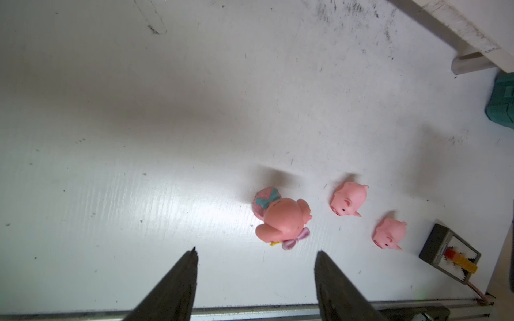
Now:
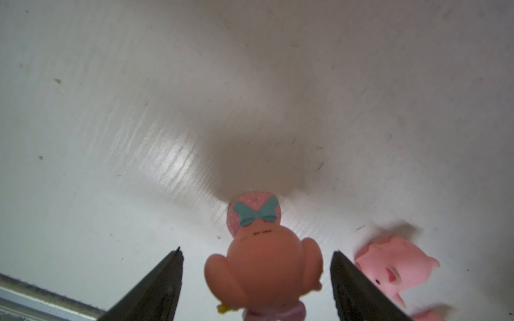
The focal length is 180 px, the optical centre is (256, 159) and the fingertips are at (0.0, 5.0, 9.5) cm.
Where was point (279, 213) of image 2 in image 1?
[280, 195]
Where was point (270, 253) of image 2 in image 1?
[283, 209]
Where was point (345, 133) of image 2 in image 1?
[297, 140]
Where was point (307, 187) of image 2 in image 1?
[289, 176]
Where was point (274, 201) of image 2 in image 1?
[275, 190]
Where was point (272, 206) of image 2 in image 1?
[275, 193]
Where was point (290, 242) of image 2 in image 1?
[290, 201]
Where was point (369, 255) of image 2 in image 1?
[335, 198]
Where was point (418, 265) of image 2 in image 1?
[359, 191]
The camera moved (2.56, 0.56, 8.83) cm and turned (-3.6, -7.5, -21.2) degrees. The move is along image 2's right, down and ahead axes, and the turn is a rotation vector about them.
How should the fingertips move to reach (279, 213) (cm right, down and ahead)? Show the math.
In image 1: (280, 195)
Lens distortion: small
Corrected for the turn = (280, 195) rotated by (3.6, 7.5, 21.2) degrees = (291, 195)
Shift in y = 195 - 213 = -18 px
Pixels from centre = 195 - 159 = 36 px
Depth = (focal length * move down - pixels from centre * move ahead) / shift = (180 * 0.56 - 36 * 8.83) / (-18) = (100.8 - 317.88) / (-18) = -217.08 / (-18) = 12.1 cm
Right of the camera: about 1.6 cm
Down from the camera: about 3.4 cm
Offset = (right, down, depth) - fingertips = (1.6, 3.4, 12.1) - (0.0, 5.0, 9.5) = (1.6, -1.6, 2.6) cm
Would closing now pinch that exact spot? no
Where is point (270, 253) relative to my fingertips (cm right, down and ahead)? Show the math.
In image 1: (283, 209)
Lens distortion: small
Corrected for the turn = (283, 209) rotated by (3.6, 7.5, 21.2) degrees = (288, 209)
Shift in y = 209 - 253 = -44 px
Pixels from centre = 209 - 159 = 50 px
Depth = (focal length * move down - pixels from centre * move ahead) / shift = (180 * 0.56 - 50 * 8.83) / (-44) = (100.8 - 441.5) / (-44) = -340.7 / (-44) = 7.7 cm
Right of the camera: about 0.6 cm
Down from the camera: about 3.8 cm
Offset = (right, down, depth) - fingertips = (0.6, 3.8, 7.7) - (0.0, 5.0, 9.5) = (0.6, -1.2, -1.8) cm
Would closing now pinch that exact spot? no
